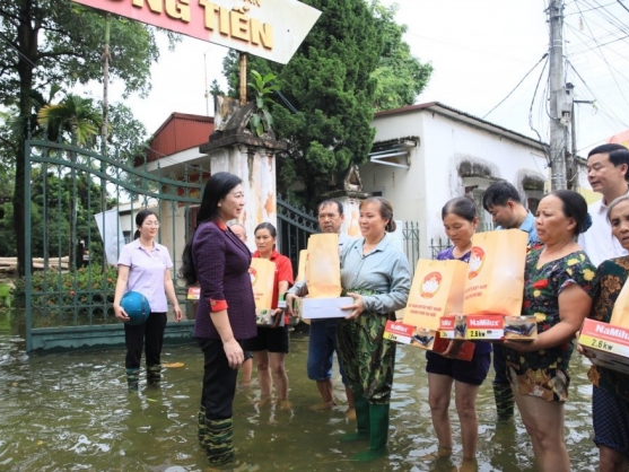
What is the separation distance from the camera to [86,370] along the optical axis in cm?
570

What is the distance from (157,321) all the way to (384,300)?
2.49 m

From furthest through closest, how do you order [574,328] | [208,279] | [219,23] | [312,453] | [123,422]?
[219,23] → [123,422] → [312,453] → [208,279] → [574,328]

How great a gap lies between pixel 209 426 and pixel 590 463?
2.26 m

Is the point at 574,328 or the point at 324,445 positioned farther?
the point at 324,445

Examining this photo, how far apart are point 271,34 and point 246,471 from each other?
246 inches

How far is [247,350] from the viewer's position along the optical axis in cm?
445

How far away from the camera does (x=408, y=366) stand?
235 inches

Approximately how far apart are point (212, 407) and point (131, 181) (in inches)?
180

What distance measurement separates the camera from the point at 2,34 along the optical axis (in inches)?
588

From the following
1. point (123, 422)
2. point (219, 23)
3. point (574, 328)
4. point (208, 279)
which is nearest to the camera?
point (574, 328)

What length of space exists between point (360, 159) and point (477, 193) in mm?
3960

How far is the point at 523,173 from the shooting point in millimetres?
15718

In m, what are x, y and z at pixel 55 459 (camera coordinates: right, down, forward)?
(-1.63, 1.40, 3.21)

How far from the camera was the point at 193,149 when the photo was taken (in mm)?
12878

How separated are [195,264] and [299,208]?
5687mm

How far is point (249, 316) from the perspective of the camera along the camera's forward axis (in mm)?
3025

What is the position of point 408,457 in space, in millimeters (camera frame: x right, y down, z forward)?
(574, 1363, 3218)

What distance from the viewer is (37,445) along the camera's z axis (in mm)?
3427

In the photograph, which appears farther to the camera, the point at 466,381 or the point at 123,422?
the point at 123,422

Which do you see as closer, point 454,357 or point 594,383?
point 594,383

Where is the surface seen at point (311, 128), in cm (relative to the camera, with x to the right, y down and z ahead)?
(-7, -206, 993)

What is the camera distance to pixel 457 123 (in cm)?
1283
